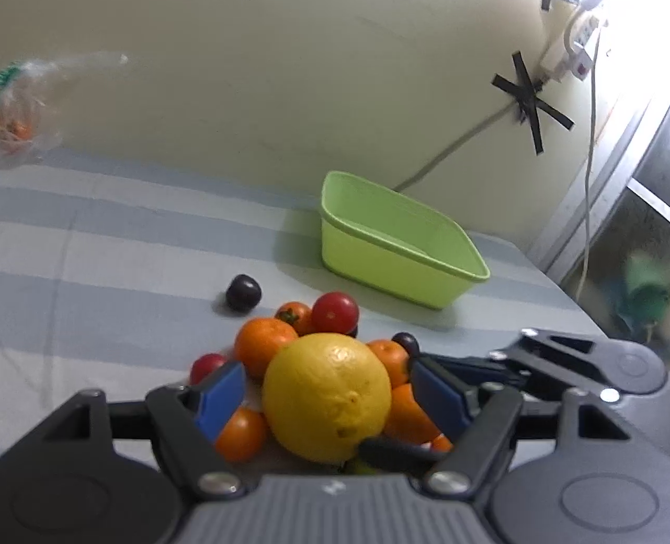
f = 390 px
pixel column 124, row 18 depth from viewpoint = 294 millimeters
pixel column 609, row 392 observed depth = 144 millimeters
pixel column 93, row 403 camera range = 80 millimeters
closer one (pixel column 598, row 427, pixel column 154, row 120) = Pixel column 598, row 427
